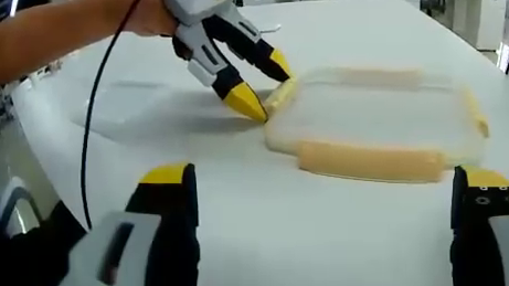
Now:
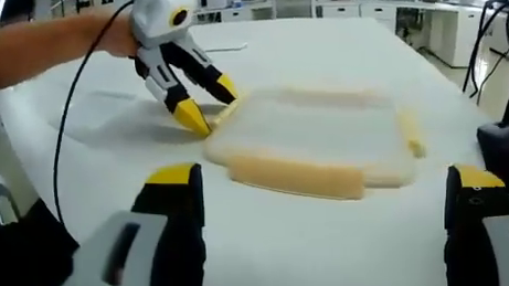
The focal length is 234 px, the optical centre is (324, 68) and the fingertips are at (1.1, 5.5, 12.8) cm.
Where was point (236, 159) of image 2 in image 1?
[303, 146]
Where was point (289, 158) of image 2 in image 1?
[357, 142]
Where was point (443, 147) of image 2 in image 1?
[497, 129]
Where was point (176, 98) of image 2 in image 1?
[227, 83]
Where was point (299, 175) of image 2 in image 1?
[373, 160]
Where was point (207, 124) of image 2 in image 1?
[263, 108]
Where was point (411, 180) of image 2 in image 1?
[481, 160]
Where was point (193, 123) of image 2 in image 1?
[249, 108]
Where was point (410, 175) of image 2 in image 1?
[480, 155]
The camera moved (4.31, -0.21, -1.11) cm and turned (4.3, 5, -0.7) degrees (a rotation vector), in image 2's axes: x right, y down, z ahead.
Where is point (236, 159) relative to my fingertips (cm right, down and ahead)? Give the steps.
Match in image 1: (303, 146)
Lens distortion: too large to triangulate
Depth ≈ 18.9 cm
Right of the camera ≈ -7.9 cm
Down from the camera ≈ 8.3 cm
From the fingertips = (right, down, depth) - fingertips = (-7.9, 8.3, 18.9) - (1.1, 5.5, 12.8) = (-9.0, 2.8, 6.1) cm
Between the fingers? no
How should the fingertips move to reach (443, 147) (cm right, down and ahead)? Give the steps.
Match in image 1: (497, 129)
Lens distortion: too large to triangulate
Depth ≈ 20.3 cm
Right of the camera ≈ 11.9 cm
Down from the camera ≈ 7.9 cm
From the fingertips = (right, down, depth) - fingertips = (11.9, 7.9, 20.3) - (1.1, 5.5, 12.8) = (10.8, 2.4, 7.5) cm
Between the fingers? no
